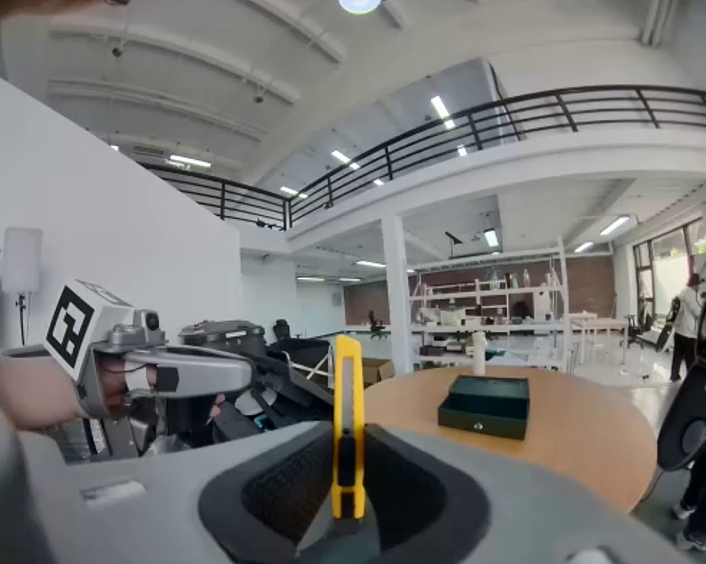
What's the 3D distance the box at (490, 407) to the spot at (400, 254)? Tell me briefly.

Estimated: 2.6m.

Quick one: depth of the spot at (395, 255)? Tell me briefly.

2.9m.

